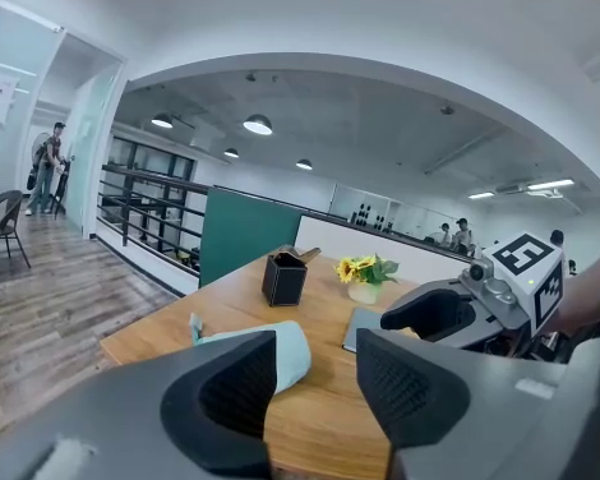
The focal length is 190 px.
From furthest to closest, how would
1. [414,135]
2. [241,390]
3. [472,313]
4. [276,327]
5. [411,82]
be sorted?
[414,135]
[411,82]
[276,327]
[472,313]
[241,390]

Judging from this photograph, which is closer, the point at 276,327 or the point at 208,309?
the point at 276,327

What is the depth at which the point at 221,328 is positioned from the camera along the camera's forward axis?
0.376m

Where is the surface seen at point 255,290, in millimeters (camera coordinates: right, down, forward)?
(-134, 152, 570)

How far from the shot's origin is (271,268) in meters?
0.516

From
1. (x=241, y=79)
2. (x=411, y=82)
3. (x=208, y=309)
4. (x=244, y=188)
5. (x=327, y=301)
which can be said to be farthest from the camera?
(x=244, y=188)

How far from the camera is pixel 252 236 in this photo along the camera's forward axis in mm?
1274

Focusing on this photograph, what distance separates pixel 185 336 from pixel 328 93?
12.837 feet

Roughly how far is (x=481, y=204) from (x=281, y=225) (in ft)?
20.735

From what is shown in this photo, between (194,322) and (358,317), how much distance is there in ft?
1.388

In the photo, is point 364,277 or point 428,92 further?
point 428,92

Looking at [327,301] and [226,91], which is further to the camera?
[226,91]

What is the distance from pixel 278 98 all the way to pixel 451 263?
4218 mm

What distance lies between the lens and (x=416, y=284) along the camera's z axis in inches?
38.54

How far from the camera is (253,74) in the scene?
9.143 ft

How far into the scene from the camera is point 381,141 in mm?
4020

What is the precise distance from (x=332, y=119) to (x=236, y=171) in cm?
359.8

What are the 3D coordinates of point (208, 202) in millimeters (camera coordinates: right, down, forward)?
(-662, -269, 1327)

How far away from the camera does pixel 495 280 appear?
5.58 inches

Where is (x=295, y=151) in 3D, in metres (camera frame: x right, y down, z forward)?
(-0.164, -2.658, 5.460)

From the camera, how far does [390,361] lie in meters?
0.071

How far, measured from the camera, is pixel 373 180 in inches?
198.69

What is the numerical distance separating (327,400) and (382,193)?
5527 millimetres
